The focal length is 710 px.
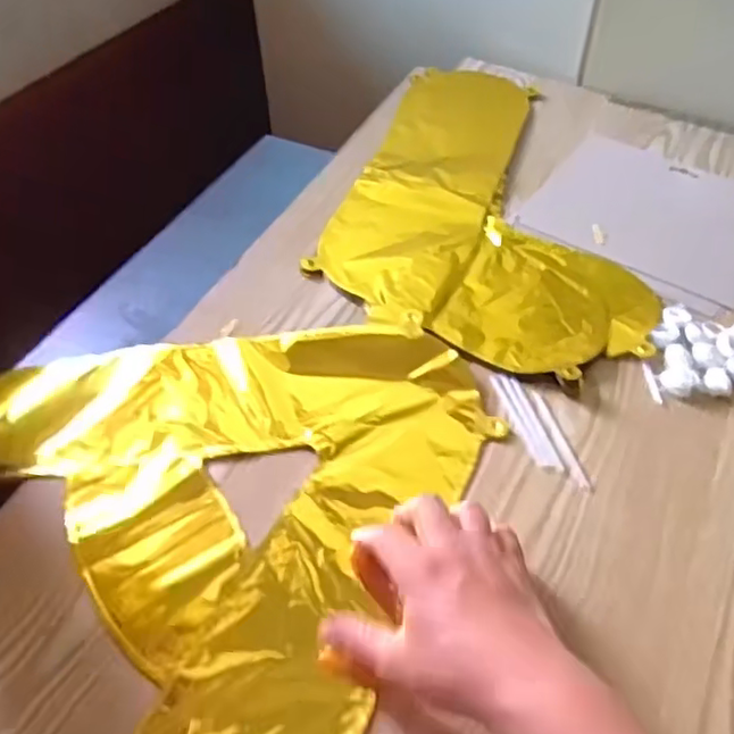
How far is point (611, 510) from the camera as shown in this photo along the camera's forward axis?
0.46 metres

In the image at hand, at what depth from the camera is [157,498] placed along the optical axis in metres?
0.47

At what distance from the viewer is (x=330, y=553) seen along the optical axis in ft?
1.43

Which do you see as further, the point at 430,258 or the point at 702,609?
the point at 430,258

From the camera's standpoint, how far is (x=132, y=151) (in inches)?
40.34

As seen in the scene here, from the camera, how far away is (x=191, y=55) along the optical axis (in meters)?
1.03

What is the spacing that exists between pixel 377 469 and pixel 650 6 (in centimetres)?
71.3

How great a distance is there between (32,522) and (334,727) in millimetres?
229

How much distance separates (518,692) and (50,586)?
28.1cm

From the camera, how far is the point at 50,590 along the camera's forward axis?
42.6 centimetres

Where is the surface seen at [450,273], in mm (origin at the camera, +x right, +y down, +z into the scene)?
(69, -78, 592)

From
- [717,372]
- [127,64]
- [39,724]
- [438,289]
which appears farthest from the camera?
[127,64]

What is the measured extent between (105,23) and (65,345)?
0.58m

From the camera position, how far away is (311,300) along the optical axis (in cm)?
58.6

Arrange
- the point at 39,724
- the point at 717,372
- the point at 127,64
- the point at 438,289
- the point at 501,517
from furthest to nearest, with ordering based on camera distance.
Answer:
the point at 127,64 > the point at 438,289 > the point at 717,372 > the point at 501,517 > the point at 39,724

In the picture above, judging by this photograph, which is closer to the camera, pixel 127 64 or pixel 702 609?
pixel 702 609

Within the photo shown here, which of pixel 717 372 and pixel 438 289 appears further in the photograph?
pixel 438 289

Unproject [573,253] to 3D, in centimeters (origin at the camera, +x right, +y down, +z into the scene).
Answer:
(17.8, -9.7, 61.4)

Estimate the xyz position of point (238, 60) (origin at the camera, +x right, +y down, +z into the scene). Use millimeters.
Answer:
(-195, -462, 1078)

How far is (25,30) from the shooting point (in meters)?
0.85

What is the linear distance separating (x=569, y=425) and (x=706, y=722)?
0.20m

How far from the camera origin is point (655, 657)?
1.294ft

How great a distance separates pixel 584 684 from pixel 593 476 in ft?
0.60
